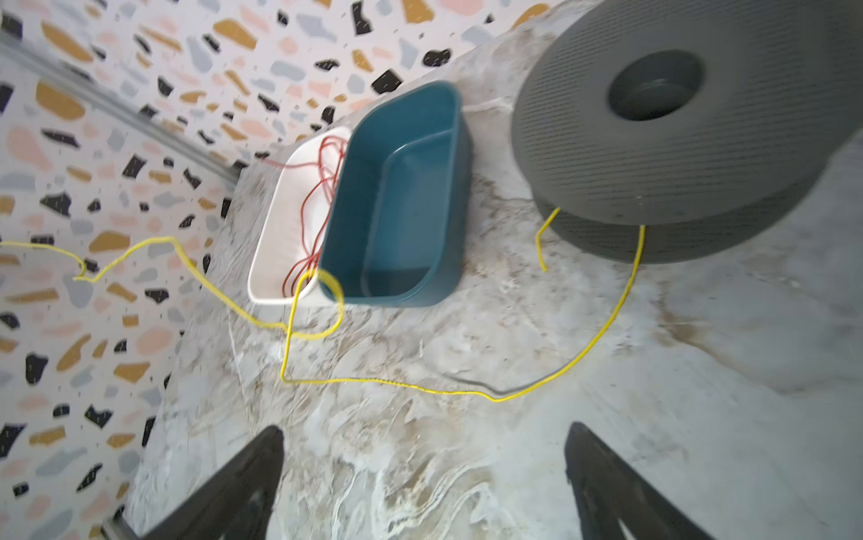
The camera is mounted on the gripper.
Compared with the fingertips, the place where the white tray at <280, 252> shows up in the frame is higher.
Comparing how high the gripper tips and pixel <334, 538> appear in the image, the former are higher.
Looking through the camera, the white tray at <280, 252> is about 47.1 centimeters away.
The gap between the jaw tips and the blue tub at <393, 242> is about 30.0 centimeters.
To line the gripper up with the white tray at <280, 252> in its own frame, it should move 21.9 centimeters to the left and 10.5 centimeters down.
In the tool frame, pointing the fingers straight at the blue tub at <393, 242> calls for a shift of 3.5 centimeters to the left and 5.9 centimeters down.
